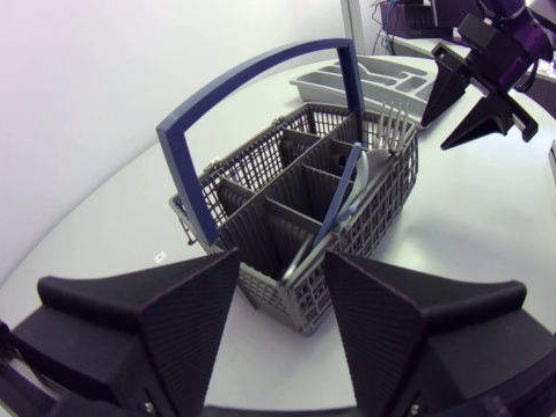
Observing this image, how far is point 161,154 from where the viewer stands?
0.583 m

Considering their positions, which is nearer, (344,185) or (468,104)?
(344,185)

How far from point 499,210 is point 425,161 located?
5.76 inches

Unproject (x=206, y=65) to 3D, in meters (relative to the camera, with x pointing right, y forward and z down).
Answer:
(-0.219, 0.689, -0.429)

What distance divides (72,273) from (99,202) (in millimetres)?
201

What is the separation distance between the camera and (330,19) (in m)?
1.034

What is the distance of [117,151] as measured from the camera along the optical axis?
58.0 cm

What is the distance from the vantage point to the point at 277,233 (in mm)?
229

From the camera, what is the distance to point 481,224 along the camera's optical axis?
26.2cm

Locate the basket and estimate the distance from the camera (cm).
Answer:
(380, 202), 20.7 cm

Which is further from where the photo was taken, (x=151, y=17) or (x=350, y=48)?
(x=151, y=17)

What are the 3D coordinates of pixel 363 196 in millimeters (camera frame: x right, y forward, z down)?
(62, 184, -8)

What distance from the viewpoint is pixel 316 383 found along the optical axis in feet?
0.644

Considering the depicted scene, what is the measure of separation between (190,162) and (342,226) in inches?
4.08

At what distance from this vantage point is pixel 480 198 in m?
0.288

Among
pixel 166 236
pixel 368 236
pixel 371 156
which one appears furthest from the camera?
pixel 166 236

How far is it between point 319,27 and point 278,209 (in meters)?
1.164

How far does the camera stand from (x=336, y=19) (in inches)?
42.17
